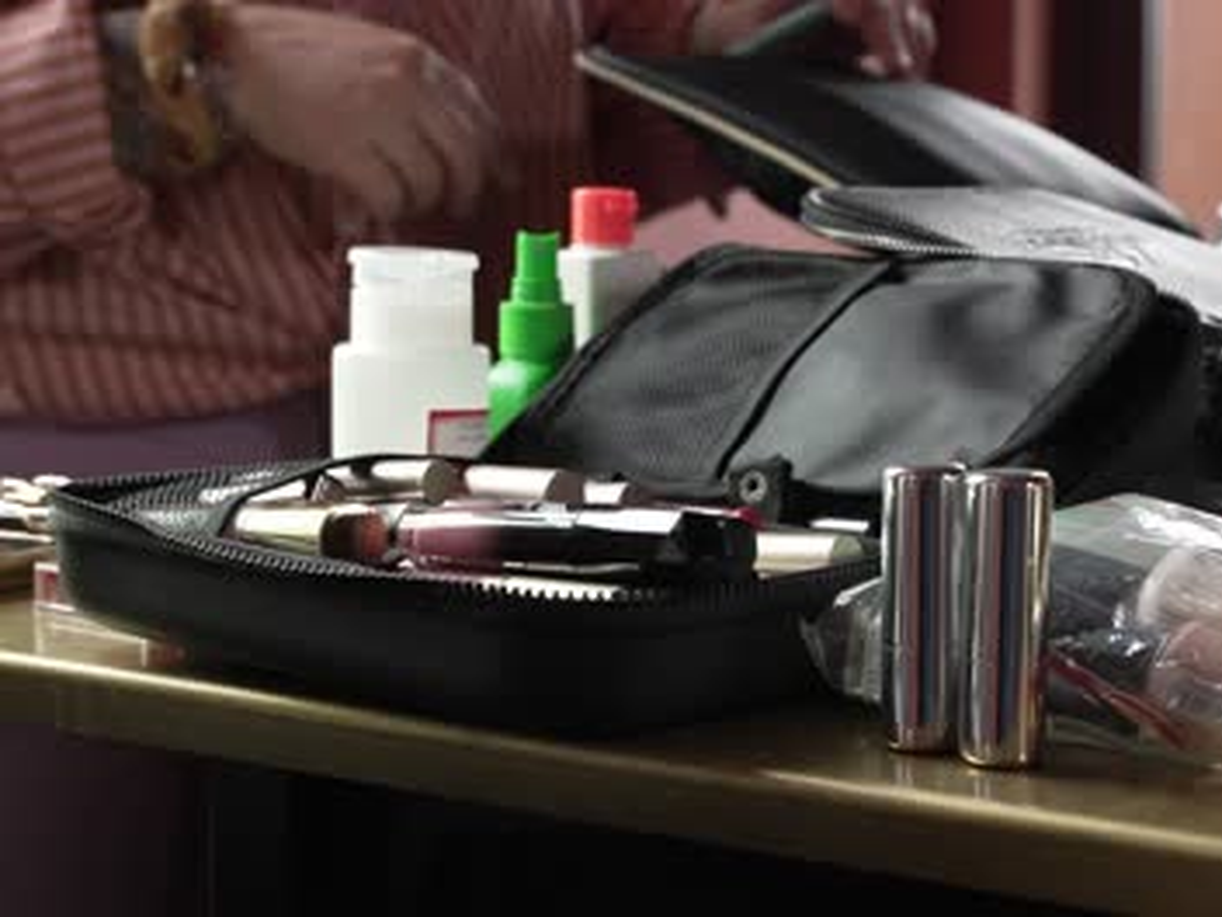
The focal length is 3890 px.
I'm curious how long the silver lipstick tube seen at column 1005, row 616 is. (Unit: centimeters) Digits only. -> 8
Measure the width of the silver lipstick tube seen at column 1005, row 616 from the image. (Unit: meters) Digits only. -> 0.02
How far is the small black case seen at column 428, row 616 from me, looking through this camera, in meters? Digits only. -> 1.02
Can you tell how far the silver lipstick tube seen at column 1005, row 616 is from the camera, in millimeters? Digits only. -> 1000
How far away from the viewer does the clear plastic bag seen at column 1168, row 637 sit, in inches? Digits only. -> 40
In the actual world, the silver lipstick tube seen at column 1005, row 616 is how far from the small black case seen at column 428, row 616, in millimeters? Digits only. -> 152
